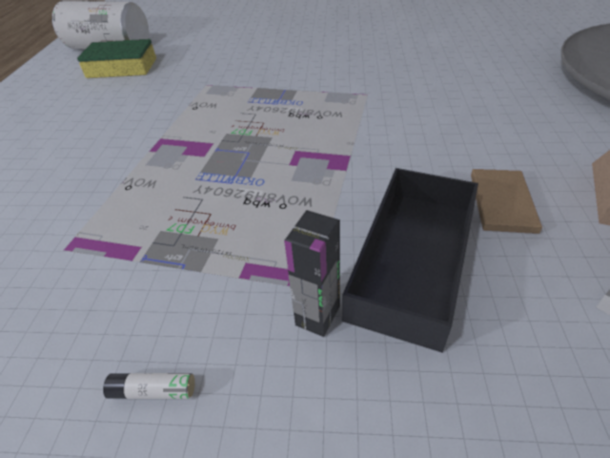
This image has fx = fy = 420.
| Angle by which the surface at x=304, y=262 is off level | 90 degrees |
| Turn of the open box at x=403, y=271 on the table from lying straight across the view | 68 degrees |
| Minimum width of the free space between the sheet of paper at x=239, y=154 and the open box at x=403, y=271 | 27 millimeters |
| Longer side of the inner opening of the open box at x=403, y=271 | 133 millimeters |
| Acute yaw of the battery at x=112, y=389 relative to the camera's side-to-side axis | 1 degree |
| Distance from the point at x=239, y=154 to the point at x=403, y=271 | 214 millimeters |
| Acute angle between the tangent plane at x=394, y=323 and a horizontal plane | 90 degrees |
